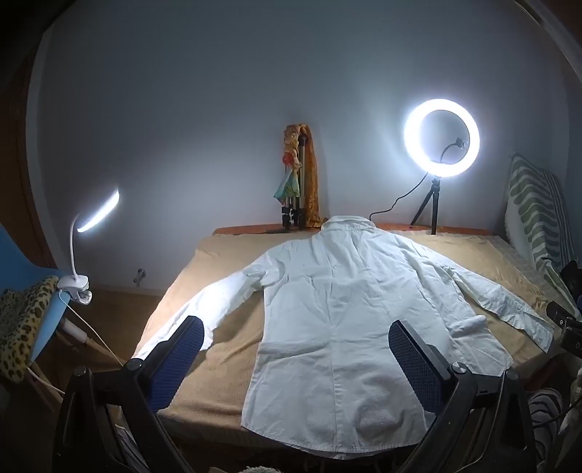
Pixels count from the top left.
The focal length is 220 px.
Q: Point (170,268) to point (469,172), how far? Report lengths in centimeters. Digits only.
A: 128.1
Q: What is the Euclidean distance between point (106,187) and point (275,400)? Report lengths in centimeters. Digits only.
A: 98.8
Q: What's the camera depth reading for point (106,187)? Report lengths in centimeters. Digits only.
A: 67.1
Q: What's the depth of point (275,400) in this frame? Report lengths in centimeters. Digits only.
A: 24.6
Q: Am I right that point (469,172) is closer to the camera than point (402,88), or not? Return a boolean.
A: False
